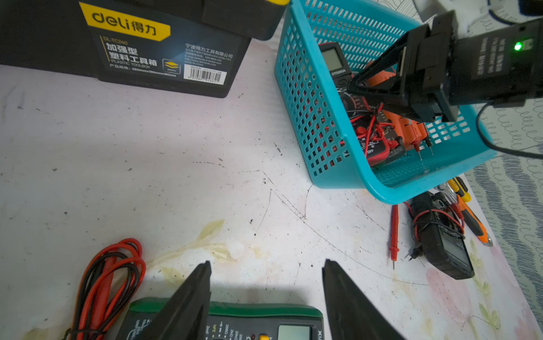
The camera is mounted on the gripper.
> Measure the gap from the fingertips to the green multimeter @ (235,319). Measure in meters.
0.088 metres
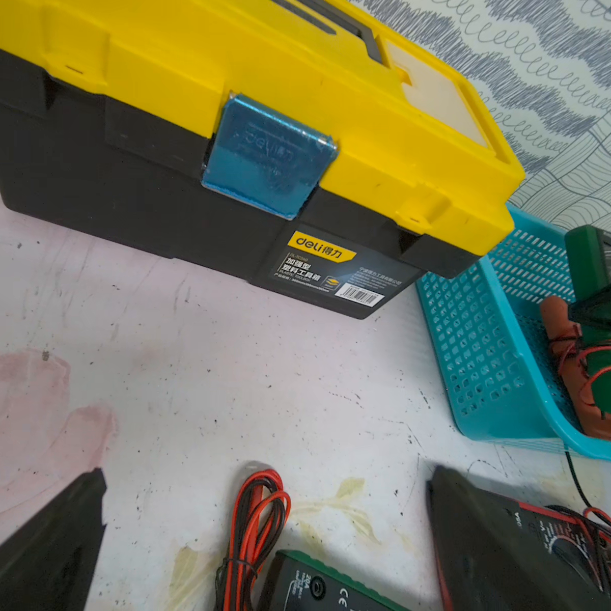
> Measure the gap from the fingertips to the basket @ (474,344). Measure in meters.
0.290 metres
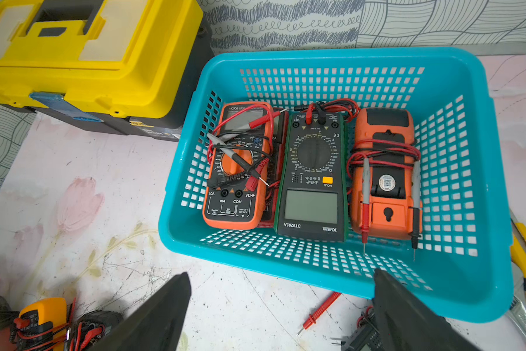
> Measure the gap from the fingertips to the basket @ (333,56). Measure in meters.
0.260 metres
